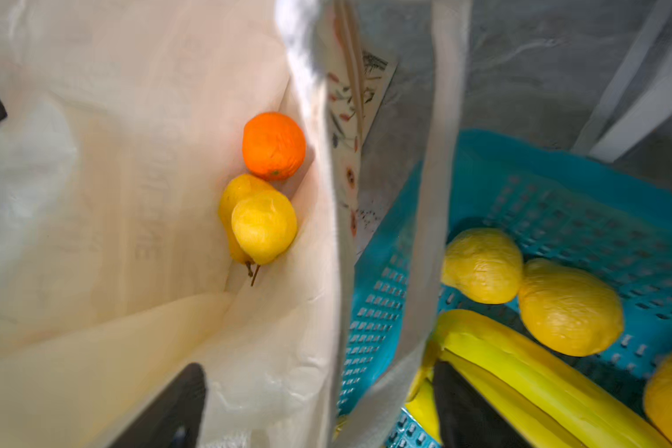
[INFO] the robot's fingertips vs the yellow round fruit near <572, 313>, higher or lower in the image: lower
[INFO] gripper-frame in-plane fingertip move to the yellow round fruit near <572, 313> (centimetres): 16.6 right and 5.3 down
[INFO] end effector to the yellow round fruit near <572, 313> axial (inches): 3.1
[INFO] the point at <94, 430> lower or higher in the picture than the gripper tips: lower
